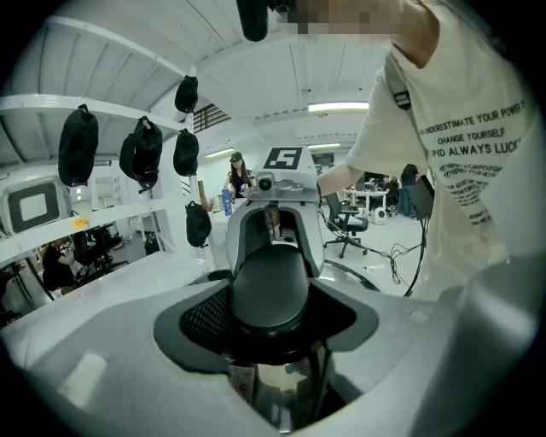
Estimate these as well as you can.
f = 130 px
the spot at column 189, row 154 depth value = 0.58 m
depth of the spot at column 217, row 297 = 0.08 m
camera range to the spot at column 241, row 104 = 2.24 m
